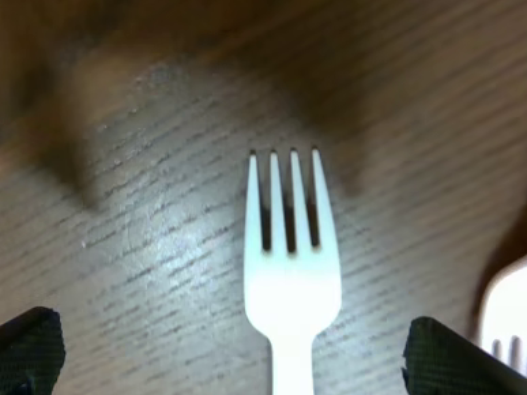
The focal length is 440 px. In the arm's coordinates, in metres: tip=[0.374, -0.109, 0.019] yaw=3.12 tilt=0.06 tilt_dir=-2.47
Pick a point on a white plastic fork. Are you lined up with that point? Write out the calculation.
White plastic fork: pixel (290, 278)
Spot straight below the gripper: (224, 267)
Offset right in the picture: about 0.017 m
Offset up in the picture: about 0.002 m
Picture right, in the arm's axes = (cos(yaw), sin(yaw)) = (cos(3.12), sin(3.12)) = (-1.000, 0.022)
Picture up, in the arm's axes = (-sin(yaw), cos(yaw)) = (-0.022, -1.000)
Move = offset right * picture right + offset up * picture up = 0.017 * (-1.000, 0.022) + 0.002 * (-0.022, -1.000) = (-0.017, -0.002) m
New position = tip + move = (0.374, -0.109) + (-0.017, -0.002) = (0.357, -0.111) m
Length of the move = sqrt((-0.017)^2 + (-0.002)^2) = 0.017 m
Lined up (within 0.02 m)? 0.017 < 0.02, so yes
